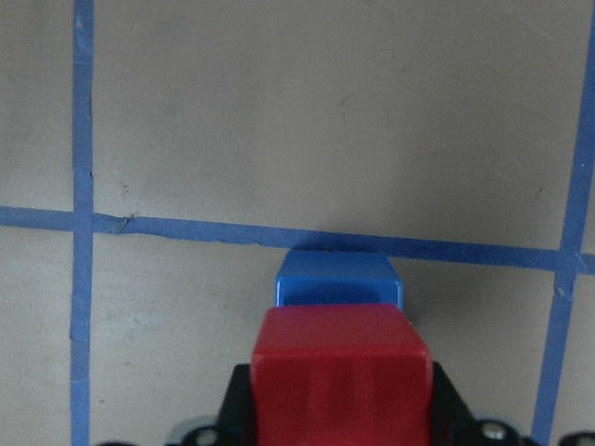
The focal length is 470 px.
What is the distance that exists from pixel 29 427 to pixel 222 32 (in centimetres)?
23.0

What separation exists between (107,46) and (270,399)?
18.1cm

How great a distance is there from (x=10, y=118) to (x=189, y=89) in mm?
91

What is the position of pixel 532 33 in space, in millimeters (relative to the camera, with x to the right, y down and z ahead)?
(106, -86, 209)

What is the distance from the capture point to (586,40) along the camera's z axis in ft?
0.684

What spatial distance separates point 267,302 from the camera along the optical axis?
0.235 m

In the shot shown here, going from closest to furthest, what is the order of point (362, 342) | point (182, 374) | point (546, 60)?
point (362, 342) < point (546, 60) < point (182, 374)

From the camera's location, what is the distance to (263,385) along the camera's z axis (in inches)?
5.17

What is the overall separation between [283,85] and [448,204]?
97 mm

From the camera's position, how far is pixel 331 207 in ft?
0.741

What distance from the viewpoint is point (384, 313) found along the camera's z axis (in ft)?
0.540

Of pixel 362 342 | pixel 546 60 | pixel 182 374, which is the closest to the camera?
pixel 362 342

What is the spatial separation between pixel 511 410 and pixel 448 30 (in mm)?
188

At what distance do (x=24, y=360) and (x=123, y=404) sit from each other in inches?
2.24

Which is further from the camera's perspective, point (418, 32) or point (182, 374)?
point (182, 374)

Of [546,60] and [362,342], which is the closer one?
[362,342]

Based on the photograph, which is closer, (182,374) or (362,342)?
(362,342)

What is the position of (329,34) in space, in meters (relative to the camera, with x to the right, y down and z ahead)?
(0.015, -0.087, 0.215)

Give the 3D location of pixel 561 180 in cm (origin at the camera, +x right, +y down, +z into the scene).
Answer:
(12.4, -2.0, 21.8)

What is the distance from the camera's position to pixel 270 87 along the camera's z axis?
220 mm

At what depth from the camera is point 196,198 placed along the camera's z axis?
229 millimetres

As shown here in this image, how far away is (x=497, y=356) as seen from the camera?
232 mm

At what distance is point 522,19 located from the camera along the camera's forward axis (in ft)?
0.685
